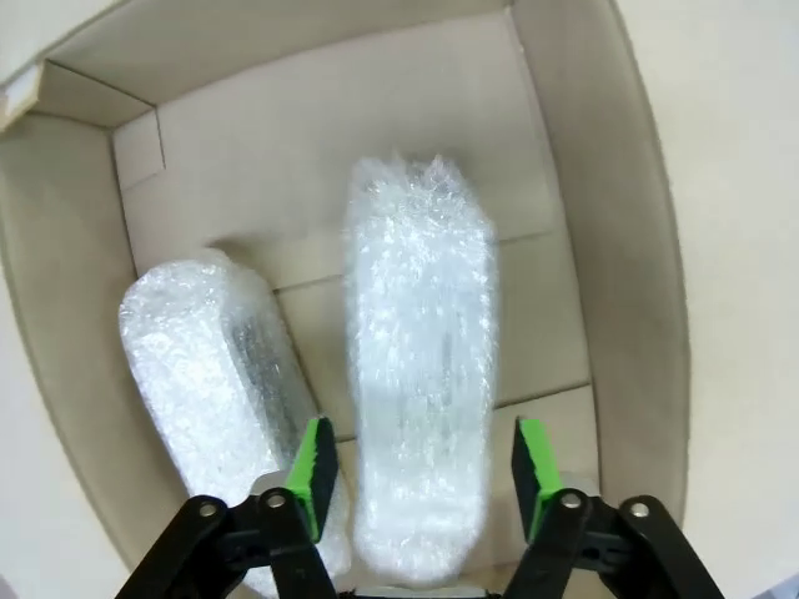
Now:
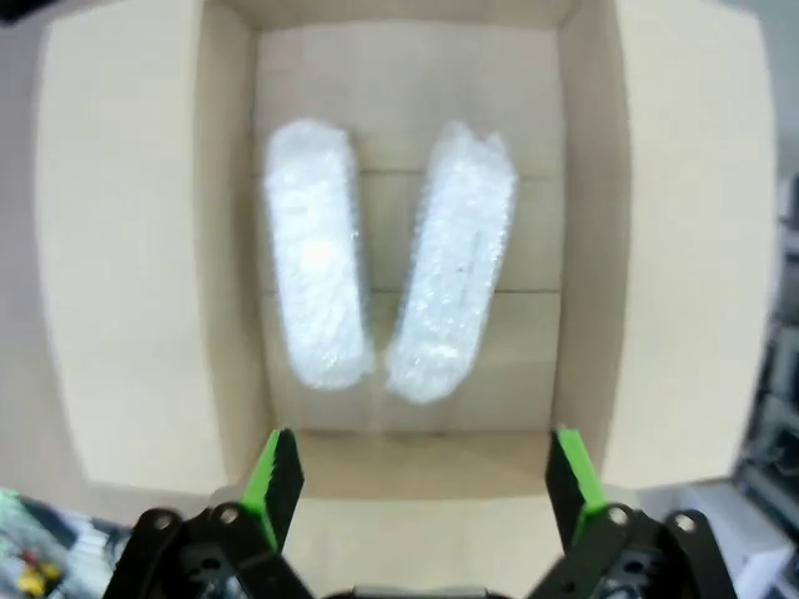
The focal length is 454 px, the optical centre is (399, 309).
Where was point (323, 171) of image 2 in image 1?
[194, 343]
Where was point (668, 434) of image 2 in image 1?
[750, 559]
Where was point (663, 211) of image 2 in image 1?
[734, 285]
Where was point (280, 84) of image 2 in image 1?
[150, 195]
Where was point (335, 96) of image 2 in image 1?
[218, 194]
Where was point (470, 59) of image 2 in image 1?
[389, 87]
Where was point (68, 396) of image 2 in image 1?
out of view
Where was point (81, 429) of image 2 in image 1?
out of view
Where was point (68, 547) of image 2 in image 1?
out of view
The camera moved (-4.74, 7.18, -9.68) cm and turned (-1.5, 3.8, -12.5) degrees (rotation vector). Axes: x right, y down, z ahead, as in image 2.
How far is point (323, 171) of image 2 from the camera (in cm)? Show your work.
In image 1: (194, 343)
Lens distortion: too large to triangulate
Estimated depth ~ 25.8 cm
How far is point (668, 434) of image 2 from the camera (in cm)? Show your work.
In image 1: (750, 559)
Lens distortion: too large to triangulate
Estimated depth ~ 26.6 cm
